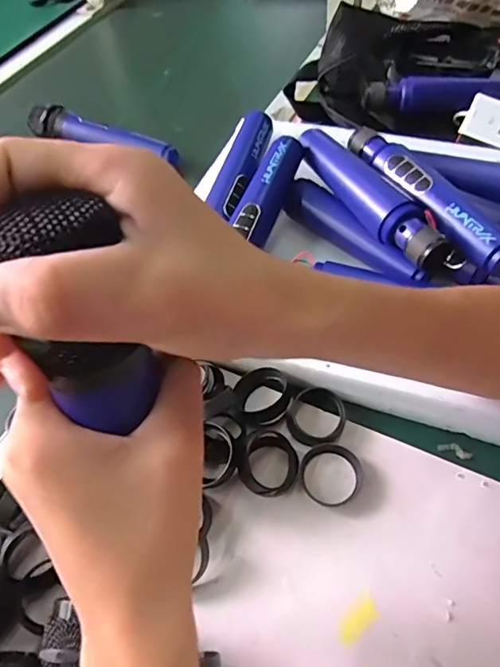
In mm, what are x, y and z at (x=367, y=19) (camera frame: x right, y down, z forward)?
(136, -363, 572)

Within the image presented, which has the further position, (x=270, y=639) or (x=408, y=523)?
(x=408, y=523)

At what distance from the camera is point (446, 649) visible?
0.294m

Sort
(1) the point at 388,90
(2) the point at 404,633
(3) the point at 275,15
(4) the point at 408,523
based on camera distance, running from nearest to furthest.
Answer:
(2) the point at 404,633
(4) the point at 408,523
(1) the point at 388,90
(3) the point at 275,15

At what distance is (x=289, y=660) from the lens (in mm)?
294

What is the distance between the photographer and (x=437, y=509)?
1.114ft

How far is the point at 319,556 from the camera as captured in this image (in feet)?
1.079

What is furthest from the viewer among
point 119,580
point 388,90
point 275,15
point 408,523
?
point 275,15

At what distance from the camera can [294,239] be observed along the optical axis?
1.583 feet

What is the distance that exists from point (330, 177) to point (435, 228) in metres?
0.114

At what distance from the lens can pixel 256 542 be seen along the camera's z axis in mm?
338

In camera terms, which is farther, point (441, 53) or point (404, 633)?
point (441, 53)

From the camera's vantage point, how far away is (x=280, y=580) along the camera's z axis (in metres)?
0.321

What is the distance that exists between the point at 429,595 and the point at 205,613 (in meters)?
0.142

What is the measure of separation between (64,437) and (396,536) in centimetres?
24.6

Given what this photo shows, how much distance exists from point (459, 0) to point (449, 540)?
662 millimetres

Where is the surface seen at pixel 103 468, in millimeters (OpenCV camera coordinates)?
(-52, 48, 176)

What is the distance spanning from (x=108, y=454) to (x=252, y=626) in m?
0.195

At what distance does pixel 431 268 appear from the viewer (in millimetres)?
418

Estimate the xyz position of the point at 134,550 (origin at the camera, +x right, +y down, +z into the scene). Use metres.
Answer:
(-0.041, 0.077, 0.175)

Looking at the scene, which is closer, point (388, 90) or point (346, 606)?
point (346, 606)

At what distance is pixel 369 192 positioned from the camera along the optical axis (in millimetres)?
409

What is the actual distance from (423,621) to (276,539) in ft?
0.331
